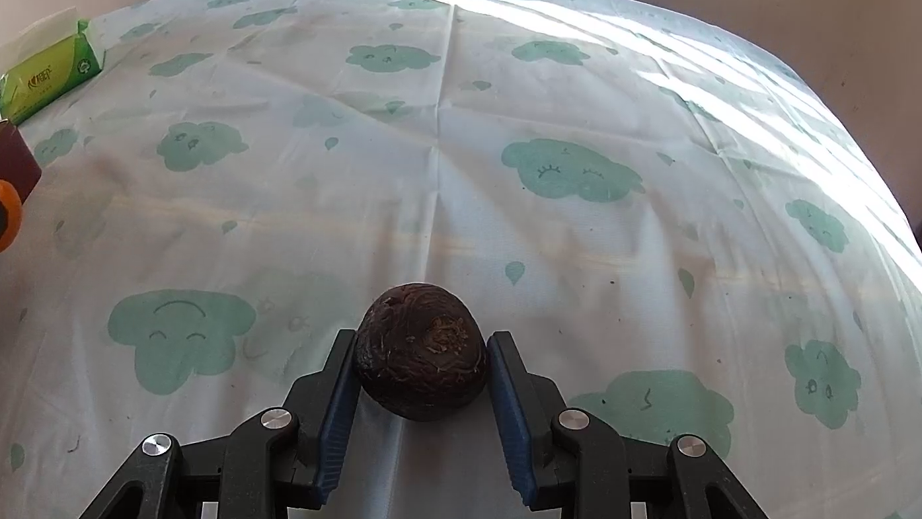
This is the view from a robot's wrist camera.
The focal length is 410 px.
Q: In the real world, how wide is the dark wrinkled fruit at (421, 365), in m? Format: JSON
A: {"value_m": 0.036}
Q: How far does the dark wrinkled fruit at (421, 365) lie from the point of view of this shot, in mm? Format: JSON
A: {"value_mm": 101}
